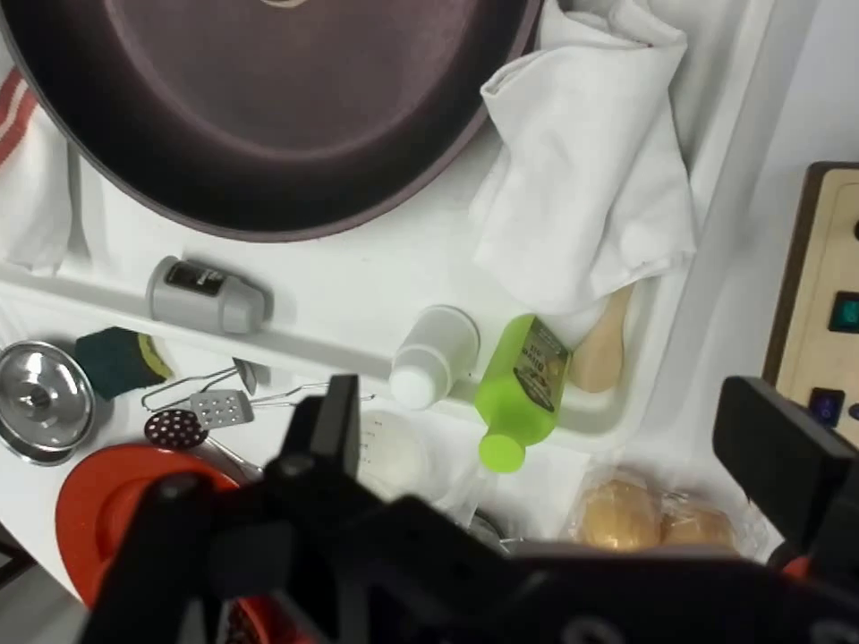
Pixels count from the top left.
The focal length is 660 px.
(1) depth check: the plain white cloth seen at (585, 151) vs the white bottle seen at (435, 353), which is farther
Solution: white bottle
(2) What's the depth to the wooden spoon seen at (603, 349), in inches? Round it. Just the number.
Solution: 15
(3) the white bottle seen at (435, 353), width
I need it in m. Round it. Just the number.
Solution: 0.04
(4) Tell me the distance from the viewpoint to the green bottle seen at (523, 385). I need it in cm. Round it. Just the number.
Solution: 34
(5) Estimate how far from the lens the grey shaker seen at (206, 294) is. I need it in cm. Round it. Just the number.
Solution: 43
